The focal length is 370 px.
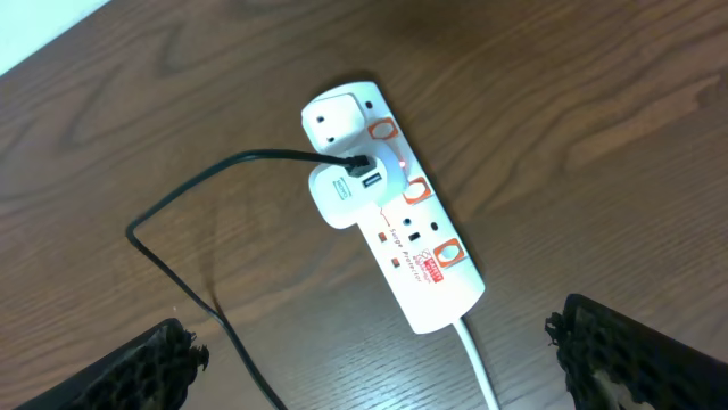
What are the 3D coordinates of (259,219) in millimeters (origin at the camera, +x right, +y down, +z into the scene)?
(-92, 15, 339)

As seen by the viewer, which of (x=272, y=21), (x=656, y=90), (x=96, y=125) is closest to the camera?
(x=656, y=90)

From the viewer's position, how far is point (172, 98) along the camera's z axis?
0.357 m

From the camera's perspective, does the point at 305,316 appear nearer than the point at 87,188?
Yes

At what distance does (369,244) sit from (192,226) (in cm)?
17.6

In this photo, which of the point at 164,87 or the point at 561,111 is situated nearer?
the point at 561,111

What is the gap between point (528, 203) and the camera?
0.975ft

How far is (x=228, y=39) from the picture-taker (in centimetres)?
34.7

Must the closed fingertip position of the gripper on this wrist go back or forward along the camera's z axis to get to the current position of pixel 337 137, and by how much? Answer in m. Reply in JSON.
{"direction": "forward", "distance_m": 0.200}

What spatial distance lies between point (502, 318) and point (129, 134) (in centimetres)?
38.8

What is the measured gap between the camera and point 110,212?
36.8cm

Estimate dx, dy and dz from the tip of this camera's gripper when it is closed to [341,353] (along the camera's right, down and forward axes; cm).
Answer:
(-1.6, 9.8, 22.9)

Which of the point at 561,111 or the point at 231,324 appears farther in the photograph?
the point at 231,324

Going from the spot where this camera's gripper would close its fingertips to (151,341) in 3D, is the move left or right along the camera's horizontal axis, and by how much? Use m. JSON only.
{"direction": "left", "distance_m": 0.046}

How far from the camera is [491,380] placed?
30.0 centimetres

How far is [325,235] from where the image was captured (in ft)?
1.073

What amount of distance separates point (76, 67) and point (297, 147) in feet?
0.843

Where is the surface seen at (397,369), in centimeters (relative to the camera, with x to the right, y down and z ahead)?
(3.2, 14.2, 31.4)

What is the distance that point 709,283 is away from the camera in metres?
0.273

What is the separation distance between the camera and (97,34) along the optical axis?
1.225 feet

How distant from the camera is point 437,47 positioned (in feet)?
1.024

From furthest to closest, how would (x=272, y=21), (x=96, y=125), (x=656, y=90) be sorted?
1. (x=96, y=125)
2. (x=272, y=21)
3. (x=656, y=90)

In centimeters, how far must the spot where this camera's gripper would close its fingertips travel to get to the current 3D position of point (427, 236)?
19.8

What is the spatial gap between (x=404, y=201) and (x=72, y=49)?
1.246 ft

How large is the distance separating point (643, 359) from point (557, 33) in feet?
0.997

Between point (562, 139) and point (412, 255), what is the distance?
0.499ft

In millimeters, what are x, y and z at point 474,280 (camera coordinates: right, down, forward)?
(88, 60, 283)
